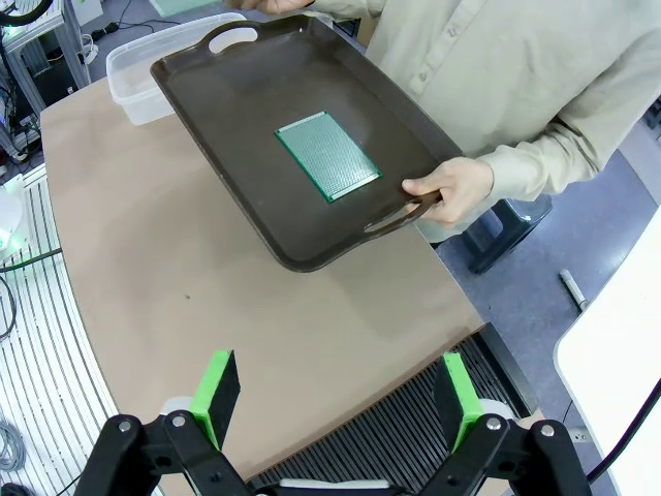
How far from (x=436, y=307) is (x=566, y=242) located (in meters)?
1.678

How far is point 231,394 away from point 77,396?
2.208 ft

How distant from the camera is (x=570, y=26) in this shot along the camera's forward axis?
0.329 metres

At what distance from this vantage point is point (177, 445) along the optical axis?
91mm

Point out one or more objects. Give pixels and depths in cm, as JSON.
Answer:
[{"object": "black rack", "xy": [413, 435], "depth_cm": 50.8}, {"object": "PCB", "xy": [328, 155], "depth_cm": 45.7}]

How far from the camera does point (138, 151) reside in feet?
2.139

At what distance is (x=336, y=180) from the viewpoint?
0.443 meters

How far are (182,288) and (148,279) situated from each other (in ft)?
0.208

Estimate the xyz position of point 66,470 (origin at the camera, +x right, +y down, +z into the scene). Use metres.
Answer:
(-0.527, 0.428, 0.513)

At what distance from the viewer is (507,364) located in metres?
0.551

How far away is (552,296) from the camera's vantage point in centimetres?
166.6

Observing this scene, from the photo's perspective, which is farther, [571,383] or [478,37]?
[571,383]

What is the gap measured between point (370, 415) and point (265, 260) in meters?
0.296

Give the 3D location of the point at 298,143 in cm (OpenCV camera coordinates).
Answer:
(-4.0, -14.3, 45.5)

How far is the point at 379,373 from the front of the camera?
55.9 centimetres

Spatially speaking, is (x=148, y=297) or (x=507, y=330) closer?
(x=148, y=297)

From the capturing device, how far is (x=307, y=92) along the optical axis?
0.500 m

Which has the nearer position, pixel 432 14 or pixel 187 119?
pixel 187 119
